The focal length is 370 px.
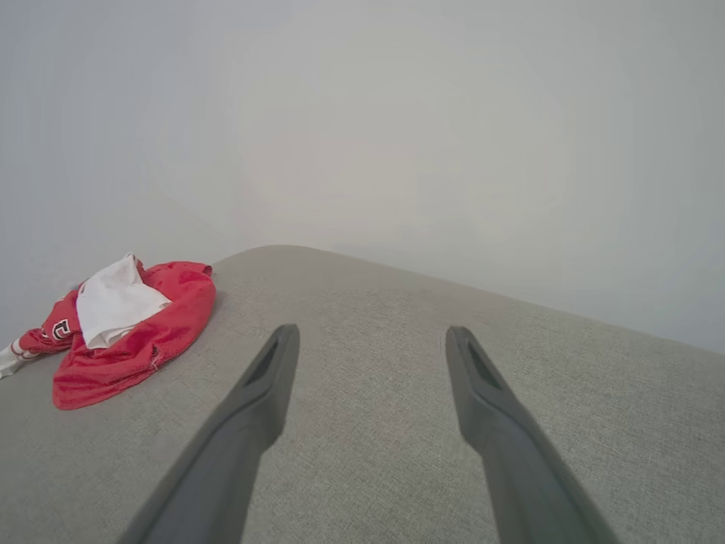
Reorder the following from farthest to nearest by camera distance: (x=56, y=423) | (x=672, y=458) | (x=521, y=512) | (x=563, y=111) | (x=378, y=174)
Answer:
1. (x=378, y=174)
2. (x=563, y=111)
3. (x=56, y=423)
4. (x=672, y=458)
5. (x=521, y=512)

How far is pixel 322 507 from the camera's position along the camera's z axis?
0.229 m

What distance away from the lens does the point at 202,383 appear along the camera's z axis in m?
0.343

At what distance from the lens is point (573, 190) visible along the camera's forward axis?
460mm

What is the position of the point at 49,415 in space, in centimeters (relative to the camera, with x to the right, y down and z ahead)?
(-29.7, 13.6, 35.2)

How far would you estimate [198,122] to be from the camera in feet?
2.754

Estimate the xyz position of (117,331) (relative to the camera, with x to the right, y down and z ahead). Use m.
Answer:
(-0.250, 0.061, 0.385)

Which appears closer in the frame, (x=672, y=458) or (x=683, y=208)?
(x=672, y=458)

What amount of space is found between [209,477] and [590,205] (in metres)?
0.510

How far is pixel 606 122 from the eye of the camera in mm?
409

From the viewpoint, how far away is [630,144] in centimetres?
40.4

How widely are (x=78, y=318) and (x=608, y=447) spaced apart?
1.589ft

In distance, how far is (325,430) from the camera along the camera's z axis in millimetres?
275

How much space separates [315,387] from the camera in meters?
0.313

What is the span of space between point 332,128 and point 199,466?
0.632 metres

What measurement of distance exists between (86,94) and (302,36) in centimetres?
51.3

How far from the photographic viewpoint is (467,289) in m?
0.428

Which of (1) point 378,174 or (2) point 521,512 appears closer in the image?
(2) point 521,512

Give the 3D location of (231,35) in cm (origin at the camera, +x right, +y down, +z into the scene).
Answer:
(-23.8, -43.1, 67.9)

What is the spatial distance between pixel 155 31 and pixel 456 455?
0.920 metres

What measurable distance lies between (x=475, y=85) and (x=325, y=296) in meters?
0.328

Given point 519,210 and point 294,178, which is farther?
point 294,178

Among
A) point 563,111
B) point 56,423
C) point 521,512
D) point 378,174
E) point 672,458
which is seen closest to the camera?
point 521,512
